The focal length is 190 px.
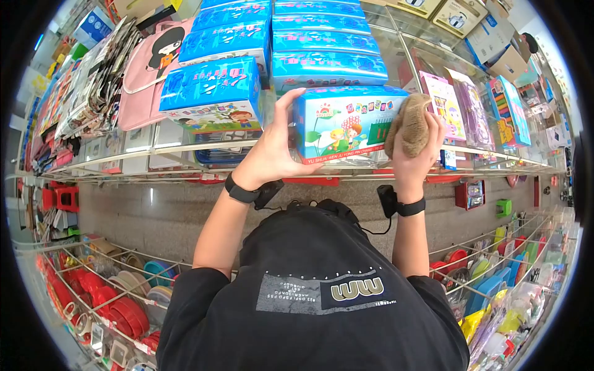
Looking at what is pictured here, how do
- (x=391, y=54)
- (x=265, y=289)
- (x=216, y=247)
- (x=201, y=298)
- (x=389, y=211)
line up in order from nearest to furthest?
(x=265, y=289)
(x=201, y=298)
(x=216, y=247)
(x=389, y=211)
(x=391, y=54)

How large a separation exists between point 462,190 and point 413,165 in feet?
6.634

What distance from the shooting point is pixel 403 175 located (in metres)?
0.288

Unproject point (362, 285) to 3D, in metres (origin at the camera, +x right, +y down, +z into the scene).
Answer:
(0.082, 0.131, 0.201)

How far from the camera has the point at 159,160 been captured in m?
0.698

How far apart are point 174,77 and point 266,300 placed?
1.168 feet

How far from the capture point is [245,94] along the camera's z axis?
0.238 metres

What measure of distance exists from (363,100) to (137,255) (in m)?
2.162

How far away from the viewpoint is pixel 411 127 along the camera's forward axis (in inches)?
9.69

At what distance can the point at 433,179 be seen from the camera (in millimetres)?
1470

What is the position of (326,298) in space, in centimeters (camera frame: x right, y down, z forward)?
(3.5, 14.1, 19.2)

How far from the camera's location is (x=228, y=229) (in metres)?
0.313

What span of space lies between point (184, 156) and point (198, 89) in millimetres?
558

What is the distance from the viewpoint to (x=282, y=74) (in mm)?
275

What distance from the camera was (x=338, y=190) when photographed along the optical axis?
1547 millimetres

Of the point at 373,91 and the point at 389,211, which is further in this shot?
the point at 389,211

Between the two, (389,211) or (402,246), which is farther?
(389,211)

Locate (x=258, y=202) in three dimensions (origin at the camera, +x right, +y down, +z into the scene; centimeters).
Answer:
(-7.3, 4.4, 36.4)

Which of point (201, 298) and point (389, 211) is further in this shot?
point (389, 211)

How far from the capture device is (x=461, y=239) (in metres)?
1.520

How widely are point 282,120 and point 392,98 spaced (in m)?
0.184

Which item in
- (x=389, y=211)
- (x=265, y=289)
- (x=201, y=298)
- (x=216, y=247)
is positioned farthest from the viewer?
(x=389, y=211)

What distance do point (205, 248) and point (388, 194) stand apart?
372 mm
